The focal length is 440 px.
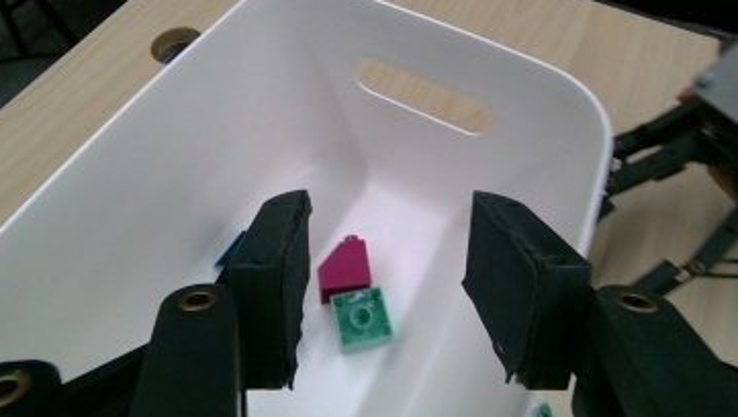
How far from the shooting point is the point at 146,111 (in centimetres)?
19.0

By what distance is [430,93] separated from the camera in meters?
0.383

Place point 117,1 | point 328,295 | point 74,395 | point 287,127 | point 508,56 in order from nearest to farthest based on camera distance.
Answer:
point 74,395 < point 508,56 < point 328,295 < point 287,127 < point 117,1

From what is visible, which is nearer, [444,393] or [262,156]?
[444,393]

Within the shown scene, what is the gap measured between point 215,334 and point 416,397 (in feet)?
0.754

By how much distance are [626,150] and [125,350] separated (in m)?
0.306

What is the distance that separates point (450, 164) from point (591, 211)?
12.3cm

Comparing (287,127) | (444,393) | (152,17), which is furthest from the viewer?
(152,17)

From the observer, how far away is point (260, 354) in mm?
75

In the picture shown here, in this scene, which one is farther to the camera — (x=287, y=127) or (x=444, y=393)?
(x=287, y=127)

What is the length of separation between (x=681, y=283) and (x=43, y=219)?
30.5 cm

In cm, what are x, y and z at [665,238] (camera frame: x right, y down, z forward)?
(21.5, 2.2, 32.9)

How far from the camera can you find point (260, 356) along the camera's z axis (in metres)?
0.075

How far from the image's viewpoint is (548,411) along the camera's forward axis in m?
0.252

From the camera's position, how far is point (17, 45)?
120.8 centimetres

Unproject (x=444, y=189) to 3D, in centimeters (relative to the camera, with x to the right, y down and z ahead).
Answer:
(5.1, -1.3, 30.1)

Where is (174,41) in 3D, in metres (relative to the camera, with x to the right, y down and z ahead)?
(-0.186, -0.160, 0.413)

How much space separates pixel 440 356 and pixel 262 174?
0.543 ft

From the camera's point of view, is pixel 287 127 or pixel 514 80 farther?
pixel 287 127

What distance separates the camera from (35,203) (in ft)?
0.519

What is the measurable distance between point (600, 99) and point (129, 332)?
1.309 ft

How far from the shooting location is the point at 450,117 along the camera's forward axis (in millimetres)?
374

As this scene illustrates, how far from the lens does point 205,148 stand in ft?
0.781
